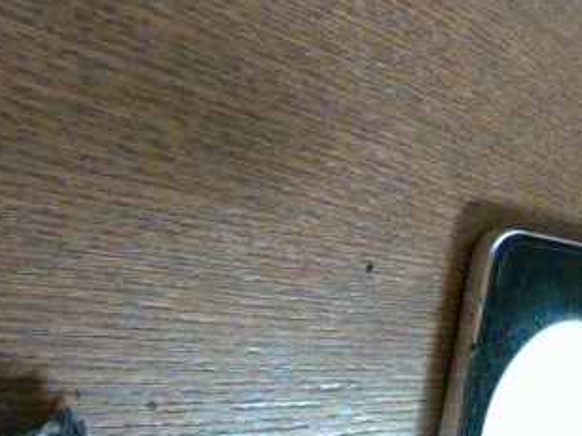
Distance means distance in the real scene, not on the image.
Measure pixel (317, 220) to pixel (196, 194), straight line.
Answer: 1.0 inches
If I'm looking through this camera, how far away is pixel (363, 321)?
Answer: 5.1 inches
Does pixel (399, 273) or pixel (196, 194) sit farther from the camera?
Answer: pixel (399, 273)
Give me the range from the camera to pixel (353, 253).
Answer: 5.0 inches
